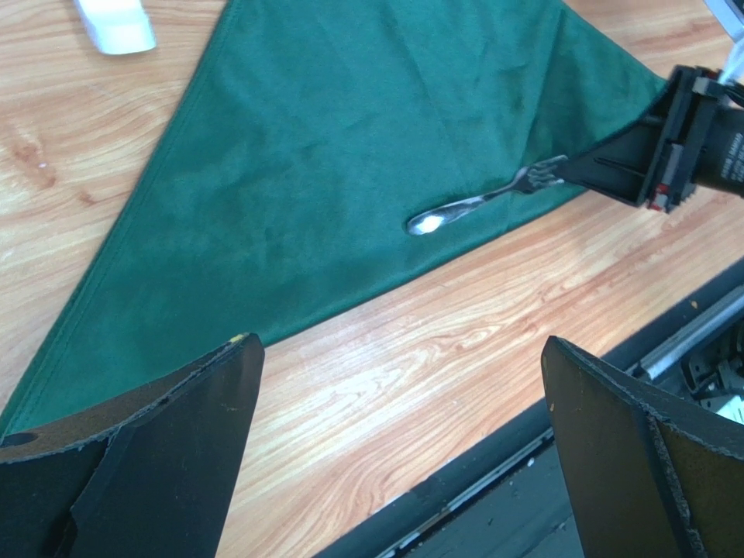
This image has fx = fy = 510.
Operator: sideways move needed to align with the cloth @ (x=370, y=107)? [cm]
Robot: 2.5 cm to the left
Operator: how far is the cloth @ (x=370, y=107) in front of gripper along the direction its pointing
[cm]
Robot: ~24.8 cm
